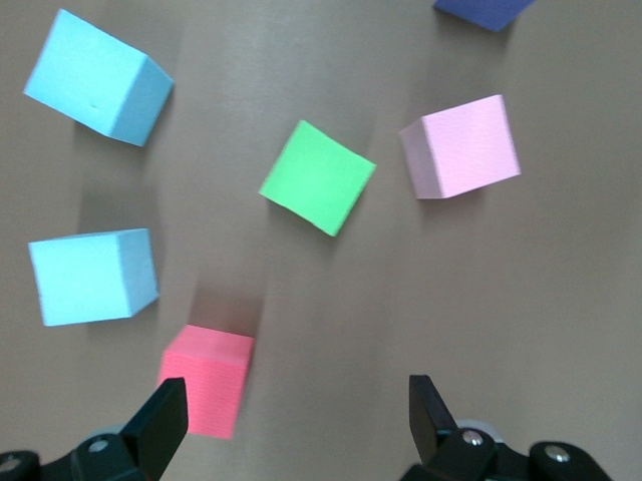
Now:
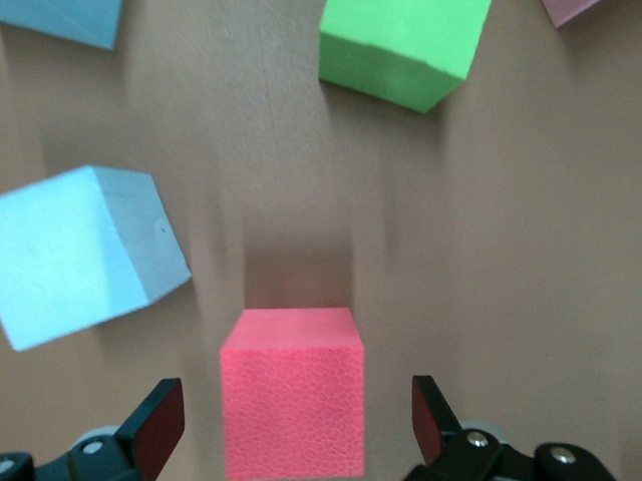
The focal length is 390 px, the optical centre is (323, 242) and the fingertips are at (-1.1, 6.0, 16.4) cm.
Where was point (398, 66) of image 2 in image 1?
[300, 218]
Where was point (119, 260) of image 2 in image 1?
[120, 289]
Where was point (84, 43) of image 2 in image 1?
[125, 142]
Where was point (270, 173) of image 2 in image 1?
[223, 244]
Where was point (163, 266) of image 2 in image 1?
[142, 290]
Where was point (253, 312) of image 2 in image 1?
[191, 327]
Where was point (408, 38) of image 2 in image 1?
[306, 208]
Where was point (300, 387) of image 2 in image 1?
[205, 382]
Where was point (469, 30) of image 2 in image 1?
[339, 212]
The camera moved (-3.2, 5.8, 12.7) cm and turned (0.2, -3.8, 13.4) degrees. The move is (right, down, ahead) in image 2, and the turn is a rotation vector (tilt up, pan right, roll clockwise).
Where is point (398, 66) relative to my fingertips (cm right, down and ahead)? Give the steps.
Match in image 1: (300, 218)
Lens distortion: small
With the camera's turn undone = (300, 218) rotated by (-0.2, 3.8, -13.4) degrees = (321, 222)
Parallax in y = 222 - 66 = 156 px
Pixels from centre = 222 - 242 = -20 px
Depth = (focal length × move down - pixels from centre × move ahead) / parallax = (390 × 5.8 - (-20) × 12.7) / 156 = (2262 - (-254)) / 156 = 2516 / 156 = 16.1 cm
Right of the camera = (x - centre x) × depth / focal length = (398 - 323) × 16.1 / 390 = 3.1 cm
Down from the camera = (y - centre y) × depth / focal length = (66 - 242) × 16.1 / 390 = -7.3 cm
From the fingertips = (right, down, depth) - fingertips = (3.1, -7.3, 16.1) - (-1.1, 6.0, 16.4) = (4.2, -13.3, -0.3) cm
If I closed now, would that point be between the fingertips? no
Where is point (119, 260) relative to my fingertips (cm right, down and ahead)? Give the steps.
Match in image 1: (120, 289)
Lens distortion: small
With the camera's turn undone = (120, 289) rotated by (-0.2, 3.8, -13.4) degrees = (167, 330)
Parallax in y = 330 - 260 = 70 px
Pixels from centre = 330 - 242 = 88 px
Depth = (focal length × move down - pixels from centre × move ahead) / parallax = (390 × 5.8 - 88 × 12.7) / 70 = (2262 - 1117.6) / 70 = 1144.4 / 70 = 16.3 cm
Right of the camera = (x - centre x) × depth / focal length = (119 - 323) × 16.3 / 390 = -8.5 cm
Down from the camera = (y - centre y) × depth / focal length = (260 - 242) × 16.3 / 390 = 0.8 cm
From the fingertips = (right, down, depth) - fingertips = (-8.5, 0.8, 16.3) - (-1.1, 6.0, 16.4) = (-7.4, -5.2, -0.1) cm
If I closed now, would that point be between the fingertips? no
